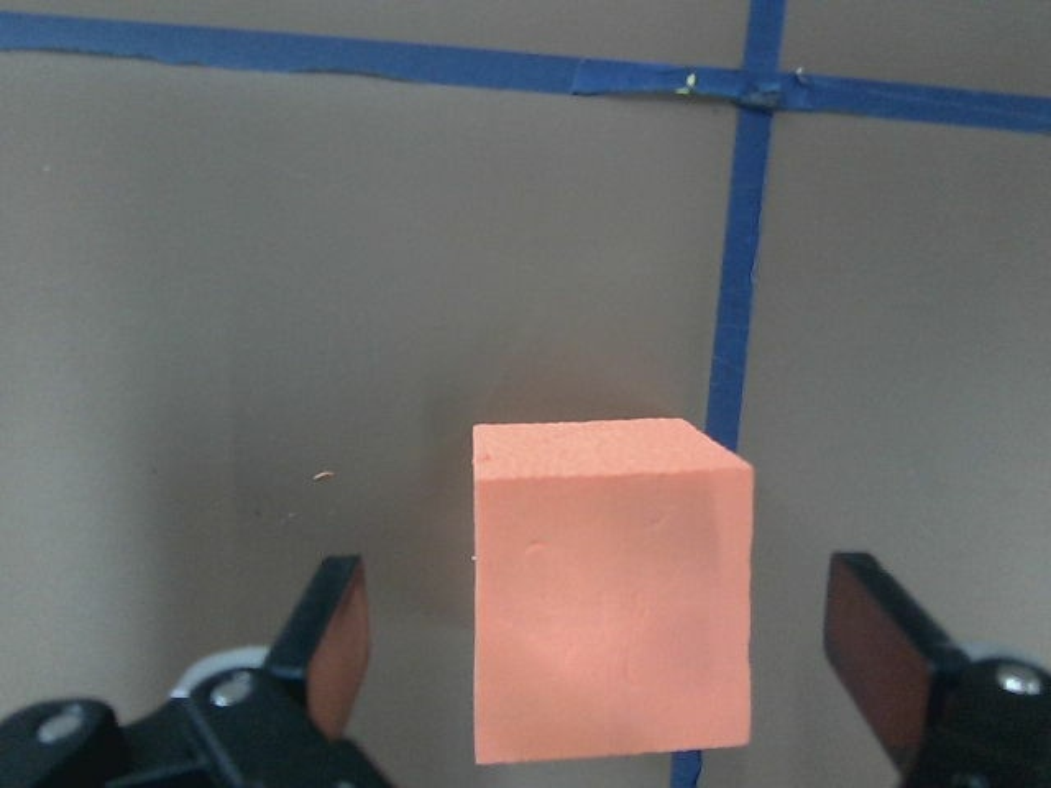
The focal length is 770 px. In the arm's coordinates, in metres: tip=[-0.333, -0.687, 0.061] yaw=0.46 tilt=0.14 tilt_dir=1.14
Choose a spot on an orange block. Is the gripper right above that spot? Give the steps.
Orange block: at (611, 593)
Spot straight below the gripper: (594, 577)
Offset right in the image ≈ 0.004 m
Offset up in the image ≈ -0.003 m
Image right, in the arm's axes = (cos(yaw), sin(yaw)) = (cos(0.46), sin(0.46)) = (0.896, 0.444)
Image up, in the arm's axes = (-sin(yaw), cos(yaw)) = (-0.444, 0.896)
Move = offset right · image right + offset up · image up = 0.004 · (0.896, 0.444) + (-0.003) · (-0.444, 0.896) = (0.005, -0.001) m
New position = tip + move = (-0.333, -0.687) + (0.005, -0.001) = (-0.328, -0.688) m
Distance to move = √(0.005² + (-0.001)²) = 0.005 m
Lined up (within 0.02 m)? 0.005 < 0.02, so yes
